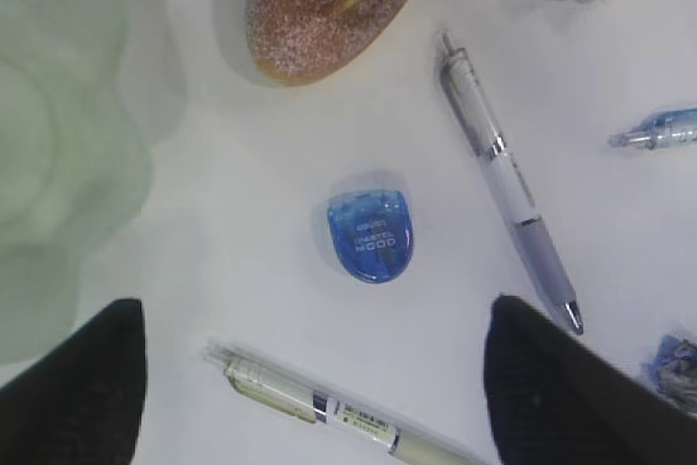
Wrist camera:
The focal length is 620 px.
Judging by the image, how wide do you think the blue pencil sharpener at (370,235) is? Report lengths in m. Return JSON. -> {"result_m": 0.036}
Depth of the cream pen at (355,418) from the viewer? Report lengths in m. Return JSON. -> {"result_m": 0.282}
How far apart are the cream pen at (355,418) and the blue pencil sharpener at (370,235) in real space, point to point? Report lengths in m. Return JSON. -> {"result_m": 0.084}
